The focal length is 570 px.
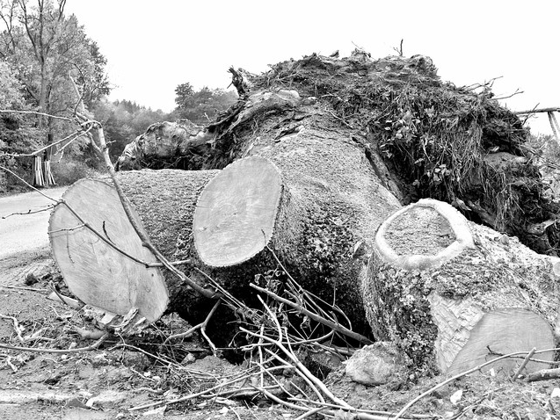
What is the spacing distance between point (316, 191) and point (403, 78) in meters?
2.39

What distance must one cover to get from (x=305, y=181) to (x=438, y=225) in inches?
55.5

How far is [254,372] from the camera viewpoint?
2973mm

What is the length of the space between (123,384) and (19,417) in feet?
2.04

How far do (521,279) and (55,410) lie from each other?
2.29 m

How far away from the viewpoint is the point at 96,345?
3.62 meters

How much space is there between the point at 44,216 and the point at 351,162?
9742 millimetres

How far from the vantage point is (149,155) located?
6.26 meters

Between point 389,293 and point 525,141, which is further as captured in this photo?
point 525,141

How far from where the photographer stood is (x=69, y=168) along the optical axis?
30308 millimetres

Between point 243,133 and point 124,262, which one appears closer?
point 124,262

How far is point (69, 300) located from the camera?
13.5ft

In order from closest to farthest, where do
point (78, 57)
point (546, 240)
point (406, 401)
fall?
point (406, 401)
point (546, 240)
point (78, 57)

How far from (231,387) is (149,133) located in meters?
3.98

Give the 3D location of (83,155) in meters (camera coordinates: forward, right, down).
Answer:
(35.31, -12.26, -3.37)

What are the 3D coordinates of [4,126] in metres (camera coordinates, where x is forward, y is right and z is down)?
(22.17, -10.78, -3.25)

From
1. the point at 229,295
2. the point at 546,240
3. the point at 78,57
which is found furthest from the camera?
the point at 78,57

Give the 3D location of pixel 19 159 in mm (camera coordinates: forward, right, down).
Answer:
(26654, -12250, -2380)

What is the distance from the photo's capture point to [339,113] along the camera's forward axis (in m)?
5.48

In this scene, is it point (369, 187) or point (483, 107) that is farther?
point (483, 107)

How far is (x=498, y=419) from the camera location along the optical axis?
1.95m

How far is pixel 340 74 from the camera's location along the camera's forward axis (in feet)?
19.7

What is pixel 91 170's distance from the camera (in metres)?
32.4
